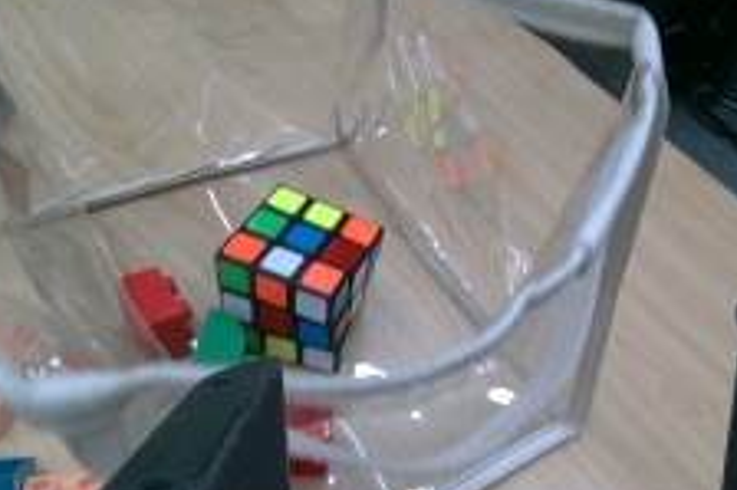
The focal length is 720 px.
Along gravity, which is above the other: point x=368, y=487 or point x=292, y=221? Point x=292, y=221.
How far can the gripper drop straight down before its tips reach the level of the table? 19.8 centimetres.
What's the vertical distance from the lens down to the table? 28.6 centimetres.
